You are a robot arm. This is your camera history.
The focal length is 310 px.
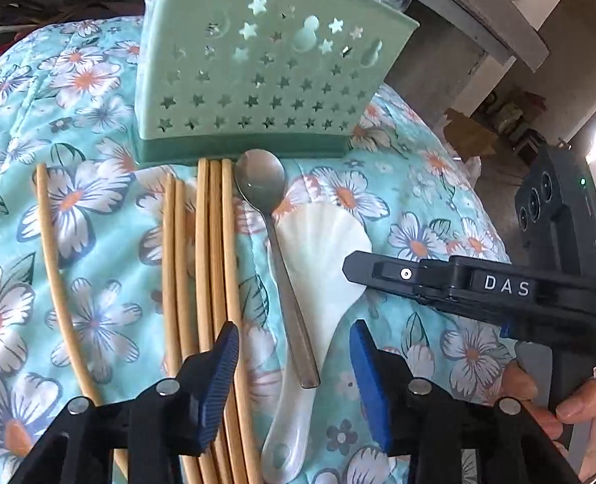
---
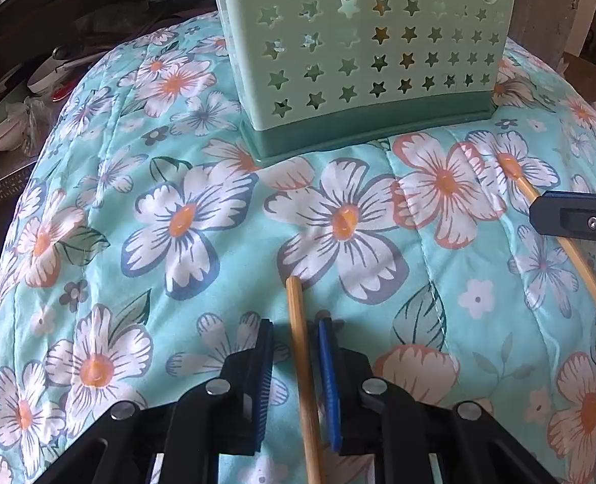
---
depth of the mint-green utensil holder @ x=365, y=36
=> 12.6 centimeters
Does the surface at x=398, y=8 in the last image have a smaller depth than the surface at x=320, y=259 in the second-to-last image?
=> Yes
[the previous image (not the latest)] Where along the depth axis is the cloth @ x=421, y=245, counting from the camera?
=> 23.9 centimeters
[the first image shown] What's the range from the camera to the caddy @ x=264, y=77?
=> 17.8 centimeters
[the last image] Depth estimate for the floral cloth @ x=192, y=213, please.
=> 14.7 centimeters
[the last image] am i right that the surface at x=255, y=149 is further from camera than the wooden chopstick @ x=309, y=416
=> Yes
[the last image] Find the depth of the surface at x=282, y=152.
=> 16.5 centimeters
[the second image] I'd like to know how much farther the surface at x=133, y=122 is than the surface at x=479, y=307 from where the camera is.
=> 7.2 centimeters
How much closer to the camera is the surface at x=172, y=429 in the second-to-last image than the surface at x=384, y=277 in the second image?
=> 6.8 centimeters
